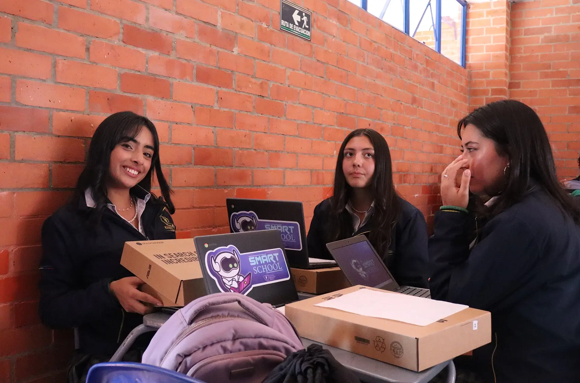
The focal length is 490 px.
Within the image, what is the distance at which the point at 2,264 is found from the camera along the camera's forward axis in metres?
1.57

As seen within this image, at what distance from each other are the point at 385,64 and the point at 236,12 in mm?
1589

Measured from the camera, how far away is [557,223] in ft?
4.44

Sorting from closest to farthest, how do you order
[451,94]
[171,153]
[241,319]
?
[241,319], [171,153], [451,94]

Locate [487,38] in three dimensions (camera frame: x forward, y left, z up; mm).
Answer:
(4988, -2011, 1565)

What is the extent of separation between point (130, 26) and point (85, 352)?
1.22 metres

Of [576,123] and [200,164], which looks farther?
[576,123]

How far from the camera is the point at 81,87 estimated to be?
1.75m

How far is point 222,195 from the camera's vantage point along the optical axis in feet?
7.71

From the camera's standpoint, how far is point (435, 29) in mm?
4594

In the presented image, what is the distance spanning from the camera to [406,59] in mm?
3889

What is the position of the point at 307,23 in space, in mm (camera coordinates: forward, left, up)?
(2816, -102, 966)

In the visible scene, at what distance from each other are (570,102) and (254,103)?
383cm

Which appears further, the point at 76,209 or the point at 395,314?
the point at 76,209

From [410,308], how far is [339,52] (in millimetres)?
2256

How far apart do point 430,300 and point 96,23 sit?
1495 millimetres

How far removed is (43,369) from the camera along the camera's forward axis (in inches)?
66.9

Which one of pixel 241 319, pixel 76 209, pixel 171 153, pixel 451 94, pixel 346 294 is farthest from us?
pixel 451 94

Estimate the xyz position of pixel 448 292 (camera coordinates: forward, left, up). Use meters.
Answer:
(1.42, -0.46, -0.29)

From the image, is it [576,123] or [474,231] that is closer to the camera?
[474,231]

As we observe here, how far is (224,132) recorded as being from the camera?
2.33 m

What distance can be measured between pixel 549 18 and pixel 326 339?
5.03 metres

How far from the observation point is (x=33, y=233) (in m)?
1.65
